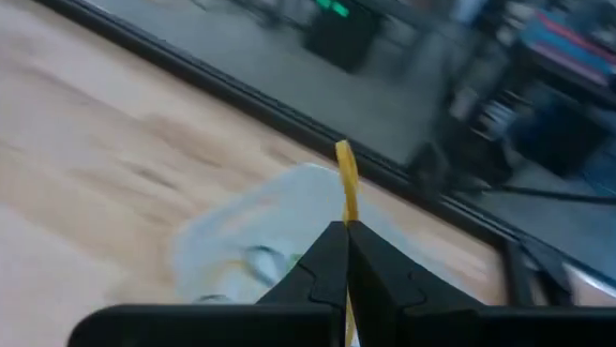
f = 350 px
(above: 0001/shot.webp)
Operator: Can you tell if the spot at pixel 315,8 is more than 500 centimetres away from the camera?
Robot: nope
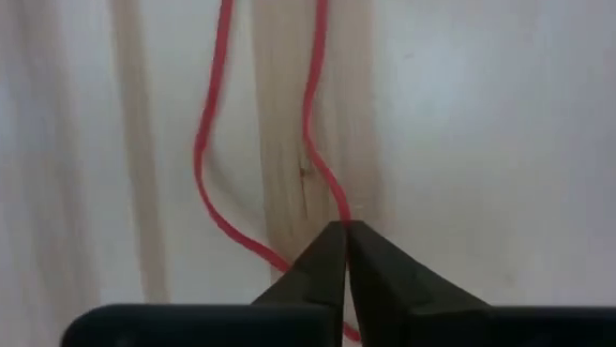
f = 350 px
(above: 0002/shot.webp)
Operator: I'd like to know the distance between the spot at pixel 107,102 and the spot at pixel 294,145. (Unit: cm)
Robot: 6.0
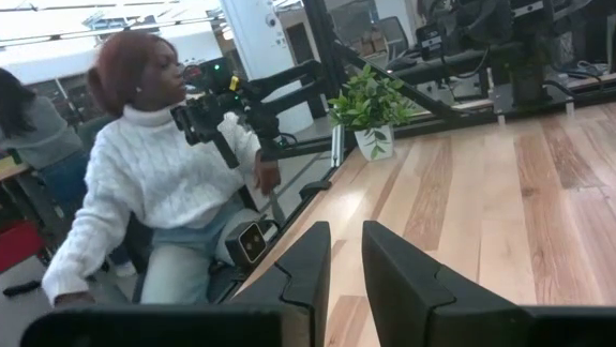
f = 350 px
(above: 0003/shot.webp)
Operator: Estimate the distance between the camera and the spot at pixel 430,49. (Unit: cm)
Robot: 56.9
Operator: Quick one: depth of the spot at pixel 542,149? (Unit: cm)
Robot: 50.9
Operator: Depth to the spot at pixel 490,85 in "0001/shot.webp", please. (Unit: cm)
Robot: 205.6
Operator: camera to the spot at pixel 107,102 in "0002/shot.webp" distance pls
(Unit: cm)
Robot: 11.1
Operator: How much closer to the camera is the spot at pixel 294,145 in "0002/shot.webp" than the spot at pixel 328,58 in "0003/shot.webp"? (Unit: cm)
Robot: 62.9
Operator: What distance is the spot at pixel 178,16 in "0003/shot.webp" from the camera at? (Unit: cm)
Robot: 453.3
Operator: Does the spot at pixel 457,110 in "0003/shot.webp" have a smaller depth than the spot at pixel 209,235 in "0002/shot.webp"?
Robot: nope
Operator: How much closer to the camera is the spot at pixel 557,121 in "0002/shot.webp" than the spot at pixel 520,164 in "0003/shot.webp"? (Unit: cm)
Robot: 38.0
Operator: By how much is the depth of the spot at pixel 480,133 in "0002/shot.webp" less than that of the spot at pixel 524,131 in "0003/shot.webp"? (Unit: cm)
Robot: 47.1
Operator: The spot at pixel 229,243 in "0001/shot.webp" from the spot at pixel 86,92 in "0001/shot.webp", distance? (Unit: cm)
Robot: 21.4
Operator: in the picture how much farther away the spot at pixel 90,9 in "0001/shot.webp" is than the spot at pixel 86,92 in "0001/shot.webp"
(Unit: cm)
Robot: 7.9
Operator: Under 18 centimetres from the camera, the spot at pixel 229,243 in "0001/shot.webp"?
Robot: nope
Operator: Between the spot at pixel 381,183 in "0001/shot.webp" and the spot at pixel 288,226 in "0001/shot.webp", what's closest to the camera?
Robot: spot at pixel 288,226 in "0001/shot.webp"
